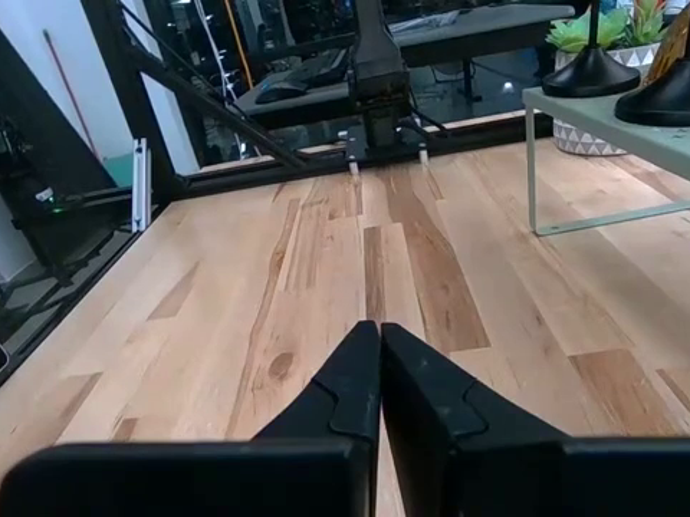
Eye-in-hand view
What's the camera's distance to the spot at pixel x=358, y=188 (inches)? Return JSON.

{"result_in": 26.4}

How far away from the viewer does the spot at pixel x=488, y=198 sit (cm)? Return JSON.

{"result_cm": 55.8}

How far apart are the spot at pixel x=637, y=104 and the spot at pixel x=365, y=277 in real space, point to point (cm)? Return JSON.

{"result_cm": 25.8}

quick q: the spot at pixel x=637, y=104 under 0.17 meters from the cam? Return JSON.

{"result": false}

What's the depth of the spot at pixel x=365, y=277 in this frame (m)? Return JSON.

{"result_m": 0.452}

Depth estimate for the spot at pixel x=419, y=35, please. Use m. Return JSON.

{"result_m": 1.022}

